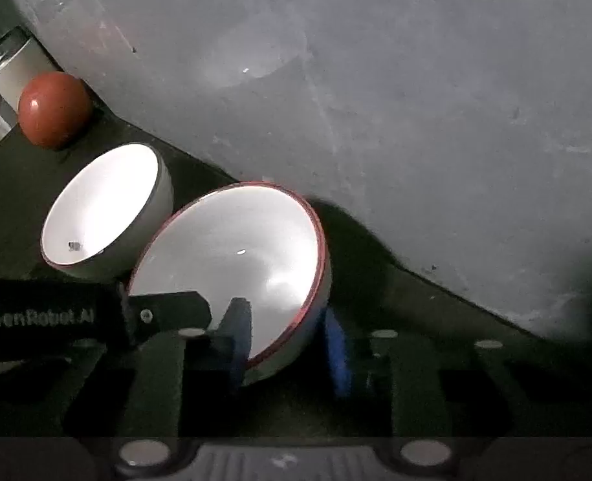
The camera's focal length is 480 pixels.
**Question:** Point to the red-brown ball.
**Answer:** (54, 108)

